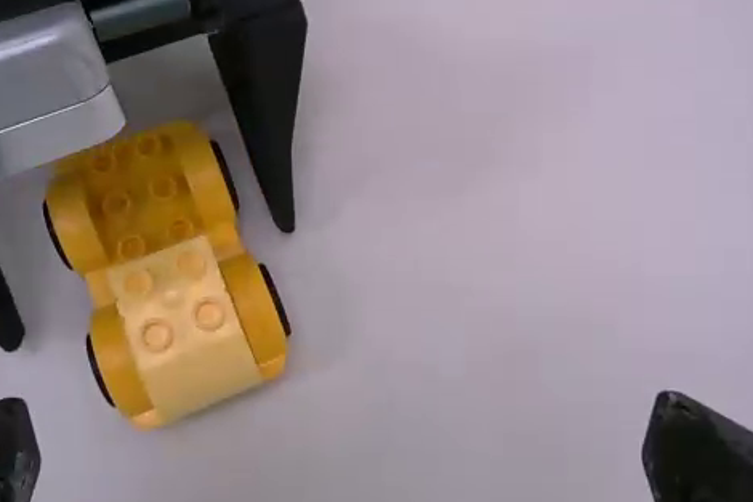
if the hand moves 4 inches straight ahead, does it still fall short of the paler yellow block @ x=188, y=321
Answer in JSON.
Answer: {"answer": false}
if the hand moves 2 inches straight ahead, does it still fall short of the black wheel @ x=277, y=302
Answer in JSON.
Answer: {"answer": true}
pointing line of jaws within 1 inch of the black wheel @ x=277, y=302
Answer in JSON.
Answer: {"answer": false}
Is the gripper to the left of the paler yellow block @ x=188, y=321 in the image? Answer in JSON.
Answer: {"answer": false}
